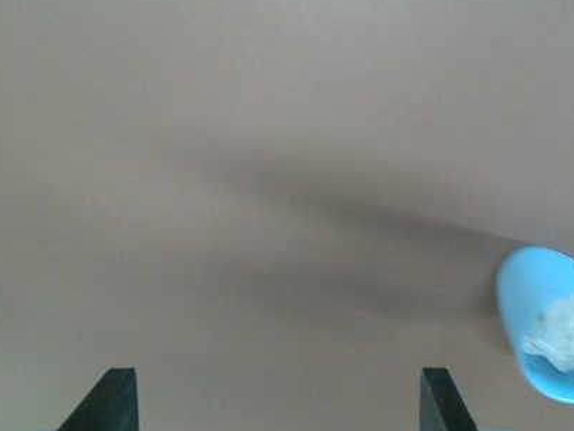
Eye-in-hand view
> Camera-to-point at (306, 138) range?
41cm
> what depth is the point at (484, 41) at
38cm
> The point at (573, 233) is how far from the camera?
41cm
